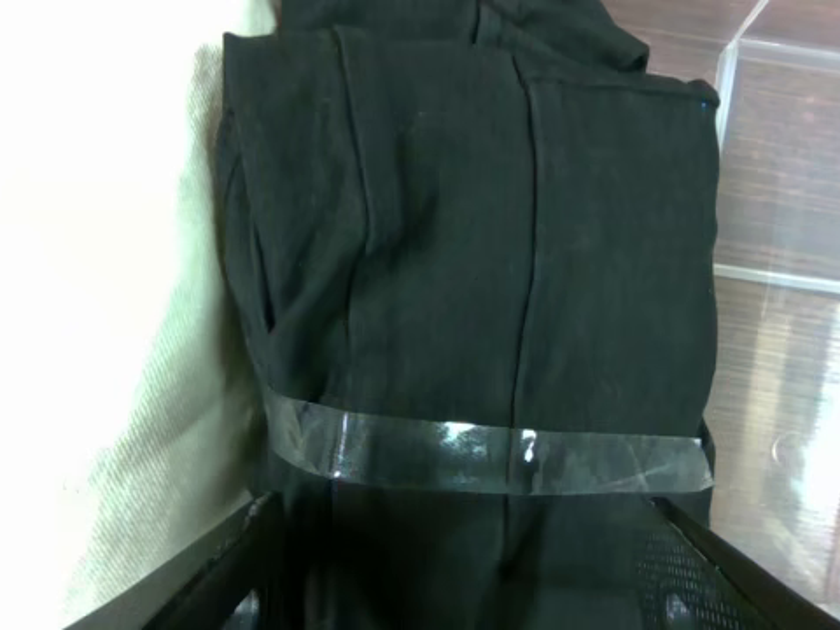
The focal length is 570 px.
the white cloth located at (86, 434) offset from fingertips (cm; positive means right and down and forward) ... (-7.4, -0.5, 1.6)
